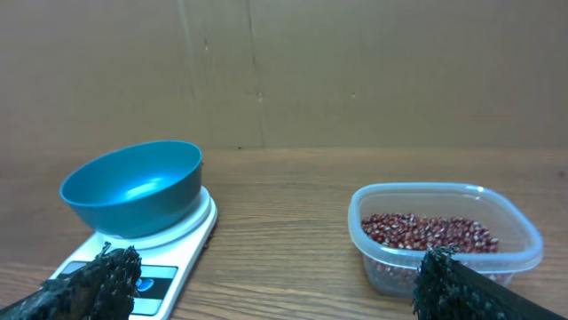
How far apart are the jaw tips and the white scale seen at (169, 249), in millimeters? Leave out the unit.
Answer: 291
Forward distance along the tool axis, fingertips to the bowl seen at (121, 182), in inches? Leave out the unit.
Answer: 11.6
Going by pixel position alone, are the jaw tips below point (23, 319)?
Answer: no
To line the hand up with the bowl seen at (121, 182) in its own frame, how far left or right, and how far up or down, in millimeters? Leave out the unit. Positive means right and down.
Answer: [-238, 136]
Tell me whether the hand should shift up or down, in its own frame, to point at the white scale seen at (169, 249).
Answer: down
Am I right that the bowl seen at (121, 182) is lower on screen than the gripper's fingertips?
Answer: no
